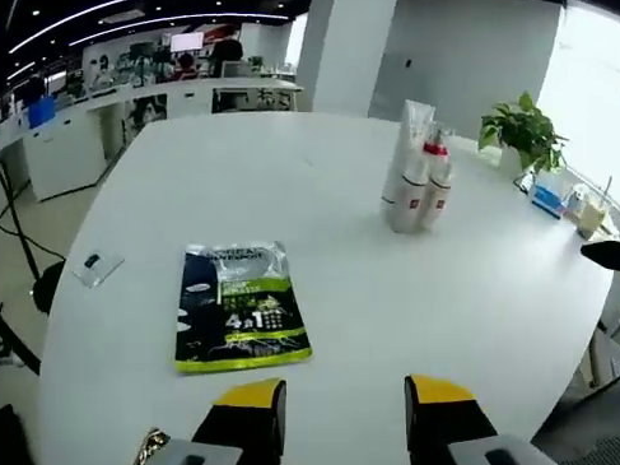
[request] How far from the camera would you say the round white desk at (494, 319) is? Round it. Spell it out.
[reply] twenty-five centimetres
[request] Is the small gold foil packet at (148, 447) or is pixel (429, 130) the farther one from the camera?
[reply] pixel (429, 130)
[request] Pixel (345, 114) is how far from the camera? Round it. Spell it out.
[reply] two hundred sixty-eight centimetres
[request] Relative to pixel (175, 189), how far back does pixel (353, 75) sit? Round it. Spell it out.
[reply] two hundred two centimetres
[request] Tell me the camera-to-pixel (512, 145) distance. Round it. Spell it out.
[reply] eighty centimetres
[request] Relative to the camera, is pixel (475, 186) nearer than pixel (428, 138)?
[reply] no
